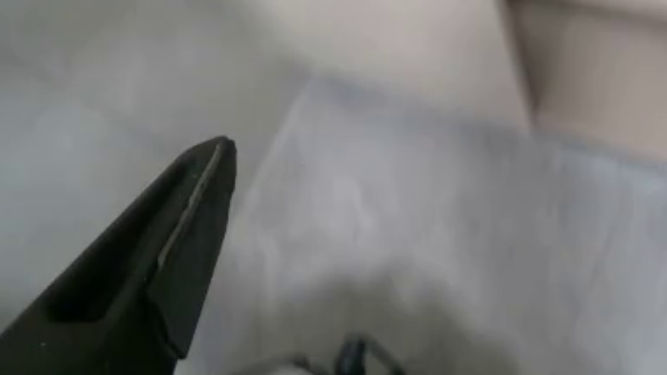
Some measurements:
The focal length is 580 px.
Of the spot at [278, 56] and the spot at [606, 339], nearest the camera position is the spot at [606, 339].
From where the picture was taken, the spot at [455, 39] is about 0.582m away.
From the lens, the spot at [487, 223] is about 0.769m away.
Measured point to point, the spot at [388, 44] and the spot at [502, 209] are 0.272m apart.
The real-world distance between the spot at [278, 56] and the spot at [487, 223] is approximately 0.417m.
